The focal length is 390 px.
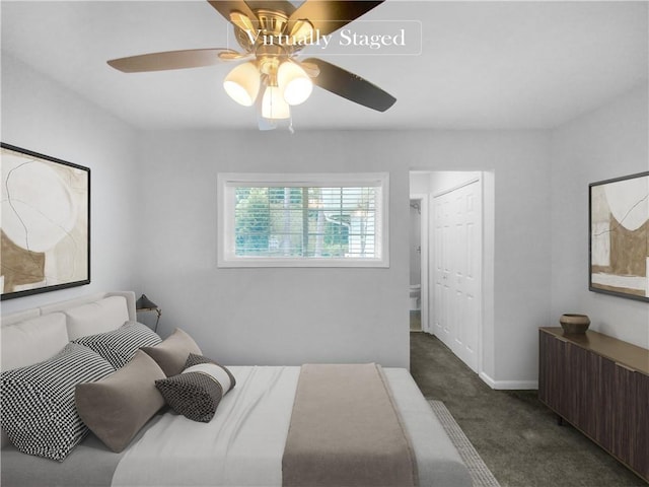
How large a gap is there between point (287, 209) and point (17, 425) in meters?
2.77

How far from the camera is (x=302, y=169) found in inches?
156

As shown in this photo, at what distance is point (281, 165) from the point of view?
13.0 ft

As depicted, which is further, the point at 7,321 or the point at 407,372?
the point at 407,372

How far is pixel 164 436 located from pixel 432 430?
1.33m

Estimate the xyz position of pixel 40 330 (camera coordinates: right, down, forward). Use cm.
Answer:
(-156, 48, 216)

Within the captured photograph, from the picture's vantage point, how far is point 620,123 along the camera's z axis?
3.04 metres

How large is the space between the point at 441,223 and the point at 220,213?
3.16m

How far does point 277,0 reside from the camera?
1.30 metres

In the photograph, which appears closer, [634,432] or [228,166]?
[634,432]

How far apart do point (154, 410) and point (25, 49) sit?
7.16 feet

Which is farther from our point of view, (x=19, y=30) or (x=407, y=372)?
(x=407, y=372)

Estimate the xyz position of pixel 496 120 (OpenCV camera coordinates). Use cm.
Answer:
(157, -113, 360)

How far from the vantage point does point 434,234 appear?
5.94 m

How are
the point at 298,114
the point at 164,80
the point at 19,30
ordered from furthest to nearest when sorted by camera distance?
1. the point at 298,114
2. the point at 164,80
3. the point at 19,30

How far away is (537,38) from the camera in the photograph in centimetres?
217

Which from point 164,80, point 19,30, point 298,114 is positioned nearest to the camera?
point 19,30

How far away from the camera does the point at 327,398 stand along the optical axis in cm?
235

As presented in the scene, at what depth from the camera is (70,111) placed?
9.53ft

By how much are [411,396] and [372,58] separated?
2.09 m

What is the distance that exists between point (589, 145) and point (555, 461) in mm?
2537

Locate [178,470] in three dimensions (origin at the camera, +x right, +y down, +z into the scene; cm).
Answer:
(-64, 100, 174)

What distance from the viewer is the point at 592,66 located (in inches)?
99.2
